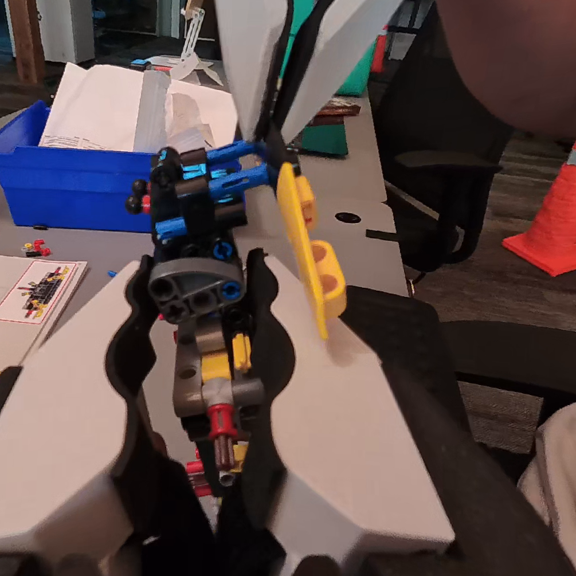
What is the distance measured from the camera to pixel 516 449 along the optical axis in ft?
4.389

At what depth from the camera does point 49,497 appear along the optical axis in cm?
6.1

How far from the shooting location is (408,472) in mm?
76

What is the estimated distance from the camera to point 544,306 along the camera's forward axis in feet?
6.629

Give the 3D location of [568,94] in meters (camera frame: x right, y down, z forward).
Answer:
(0.173, -0.123, 0.351)

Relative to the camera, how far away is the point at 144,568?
0.713 feet

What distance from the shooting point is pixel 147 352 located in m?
0.102

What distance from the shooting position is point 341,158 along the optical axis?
91.2 cm

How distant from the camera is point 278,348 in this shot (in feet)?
0.333

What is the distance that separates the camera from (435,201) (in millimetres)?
1305
